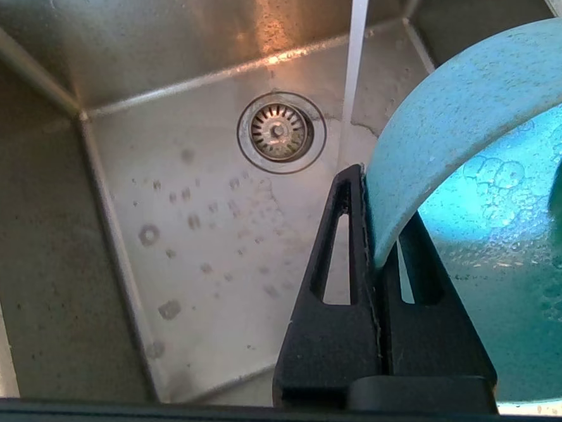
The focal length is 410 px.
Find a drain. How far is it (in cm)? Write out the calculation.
Position in the image: (280, 128)
Edge pixels: (238, 132), (325, 132)
Apparent span = 325 - 238 = 87 px
Physical span ≈ 11.5 cm
Distance = focal length × physical span / apparent span = 410 × 11.5 / 87 = 54.2 cm
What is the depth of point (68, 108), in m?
0.488
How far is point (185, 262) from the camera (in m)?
0.491
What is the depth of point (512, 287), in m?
0.188
